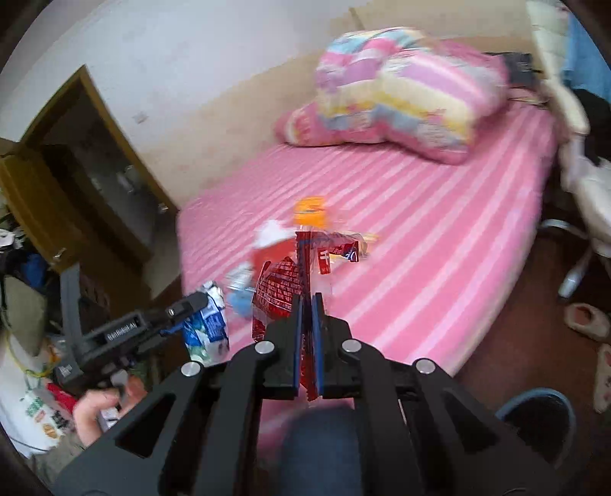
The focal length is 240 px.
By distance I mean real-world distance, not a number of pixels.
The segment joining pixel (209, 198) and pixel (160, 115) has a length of 85 cm.
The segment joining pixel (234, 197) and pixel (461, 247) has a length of 97 cm.
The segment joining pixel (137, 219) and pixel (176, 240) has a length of 126 cm.
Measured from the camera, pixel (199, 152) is 157 cm away.
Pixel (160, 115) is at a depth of 129 cm.
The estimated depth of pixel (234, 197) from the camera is 107 cm.
